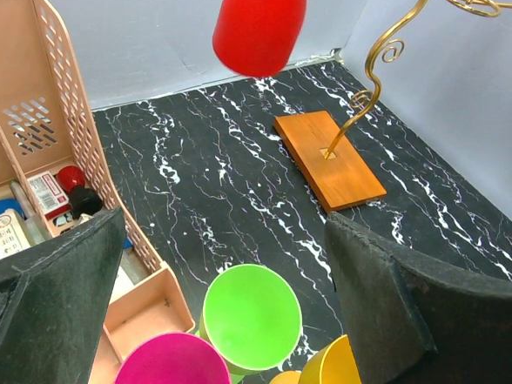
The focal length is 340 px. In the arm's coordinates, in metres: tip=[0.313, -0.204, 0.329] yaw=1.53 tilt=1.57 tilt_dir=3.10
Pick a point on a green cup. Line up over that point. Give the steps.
Green cup: at (245, 299)
Where the gripper would land: (172, 367)
Offset right in the image ≈ 0.054 m
Offset up in the image ≈ 0.033 m
Image right, in the arm's axes = (cos(yaw), sin(yaw)) = (cos(1.53), sin(1.53)) = (0.041, 0.999)
Image up, in the arm's axes = (-sin(yaw), cos(yaw)) = (-0.999, 0.041)
Move = offset right × image right + offset up × image up = 0.054 × (0.041, 0.999) + 0.033 × (-0.999, 0.041) = (-0.031, 0.055) m
Target = tip + move = (0.313, -0.204) + (-0.031, 0.055) = (0.282, -0.149) m
Distance to move = √((-0.031)² + 0.055²) = 0.063 m
Lined up before moving (within 0.02 m)? 0.063 ≥ 0.02, so no
